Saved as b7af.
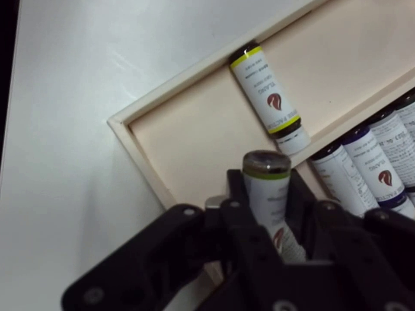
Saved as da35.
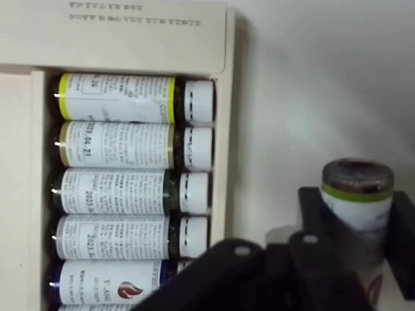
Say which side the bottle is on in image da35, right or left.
left
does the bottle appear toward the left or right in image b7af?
right
